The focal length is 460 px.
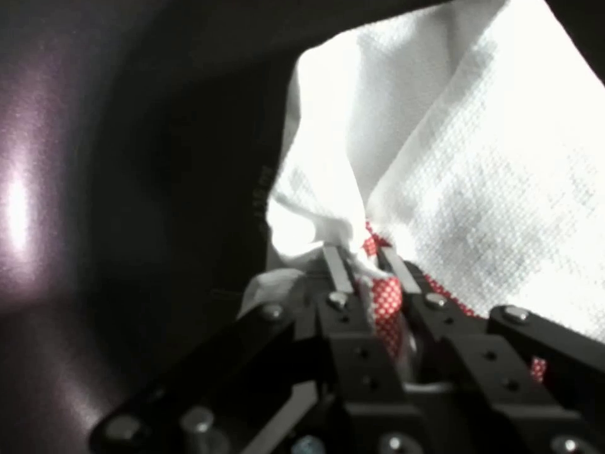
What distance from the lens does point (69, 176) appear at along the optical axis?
0.688 ft

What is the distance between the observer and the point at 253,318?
0.118 metres

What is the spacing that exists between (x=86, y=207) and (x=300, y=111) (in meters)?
0.115

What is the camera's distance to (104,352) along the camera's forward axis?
217 millimetres

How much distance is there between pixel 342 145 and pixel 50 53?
12.8 cm

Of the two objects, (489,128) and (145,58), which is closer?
(489,128)

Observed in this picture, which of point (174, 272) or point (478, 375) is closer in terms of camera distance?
point (478, 375)

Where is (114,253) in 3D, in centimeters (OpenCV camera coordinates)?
(-9.1, 1.3, 21.9)

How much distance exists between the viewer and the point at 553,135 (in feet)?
0.571

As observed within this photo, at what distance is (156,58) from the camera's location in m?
0.207

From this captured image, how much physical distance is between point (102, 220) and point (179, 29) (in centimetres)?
9.6

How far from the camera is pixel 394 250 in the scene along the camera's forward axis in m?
0.167

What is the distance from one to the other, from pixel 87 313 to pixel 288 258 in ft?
0.370

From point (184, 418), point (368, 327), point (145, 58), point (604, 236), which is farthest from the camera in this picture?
point (145, 58)

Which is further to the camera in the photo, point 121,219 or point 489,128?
point 121,219

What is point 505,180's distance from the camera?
0.173 m

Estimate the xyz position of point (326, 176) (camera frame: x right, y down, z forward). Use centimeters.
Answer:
(0.9, -1.9, 17.4)

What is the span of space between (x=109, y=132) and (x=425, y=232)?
148mm

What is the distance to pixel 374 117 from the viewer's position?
7.48 inches

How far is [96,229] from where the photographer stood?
0.217 metres

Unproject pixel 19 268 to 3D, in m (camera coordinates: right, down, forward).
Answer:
(-0.130, 0.019, 0.205)

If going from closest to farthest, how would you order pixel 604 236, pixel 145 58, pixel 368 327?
1. pixel 368 327
2. pixel 604 236
3. pixel 145 58
